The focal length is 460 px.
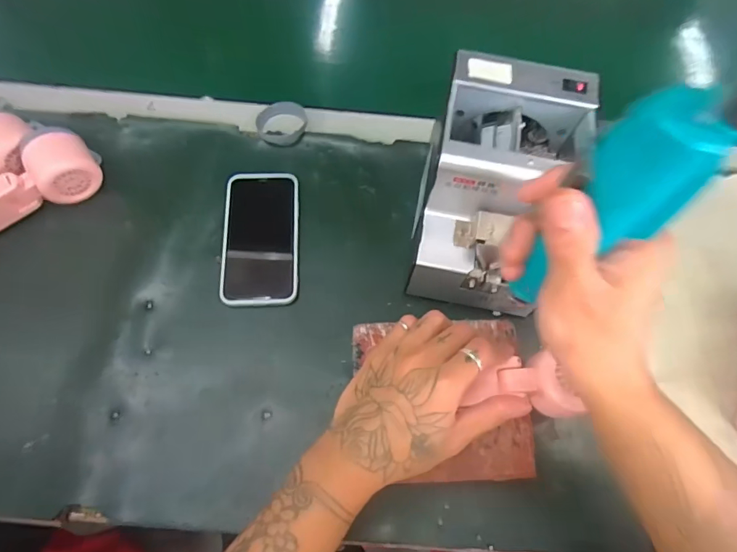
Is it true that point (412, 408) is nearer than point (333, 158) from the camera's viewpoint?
Yes

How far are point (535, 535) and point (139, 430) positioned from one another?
35.1cm

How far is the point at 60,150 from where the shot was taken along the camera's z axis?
0.434 m

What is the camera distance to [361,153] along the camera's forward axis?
20.25 inches

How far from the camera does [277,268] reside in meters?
0.449

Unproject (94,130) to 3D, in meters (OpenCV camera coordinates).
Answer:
(-0.297, -0.158, 0.496)

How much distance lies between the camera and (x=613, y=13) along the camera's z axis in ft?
2.407

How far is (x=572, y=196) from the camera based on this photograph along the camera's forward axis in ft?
0.706

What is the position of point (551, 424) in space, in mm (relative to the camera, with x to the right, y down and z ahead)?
(165, 134, 412)

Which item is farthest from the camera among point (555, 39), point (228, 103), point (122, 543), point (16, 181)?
point (122, 543)

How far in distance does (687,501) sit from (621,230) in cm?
16.8

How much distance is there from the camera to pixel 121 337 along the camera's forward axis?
43.1 centimetres

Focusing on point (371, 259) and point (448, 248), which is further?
point (371, 259)

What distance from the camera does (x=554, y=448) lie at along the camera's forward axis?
1.334 feet

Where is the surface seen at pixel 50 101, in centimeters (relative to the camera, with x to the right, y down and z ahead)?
(-36.1, -19.8, 51.8)

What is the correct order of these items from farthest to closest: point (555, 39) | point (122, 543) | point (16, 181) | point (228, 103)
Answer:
point (122, 543) > point (555, 39) > point (228, 103) > point (16, 181)

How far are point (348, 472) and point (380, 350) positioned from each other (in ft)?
0.301

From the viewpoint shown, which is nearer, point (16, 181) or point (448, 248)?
point (448, 248)

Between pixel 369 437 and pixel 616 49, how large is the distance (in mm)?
775

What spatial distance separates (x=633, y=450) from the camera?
27.3cm

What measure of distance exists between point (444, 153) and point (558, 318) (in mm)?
159

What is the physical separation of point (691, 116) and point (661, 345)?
37.3 cm

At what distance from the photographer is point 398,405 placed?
1.039 feet
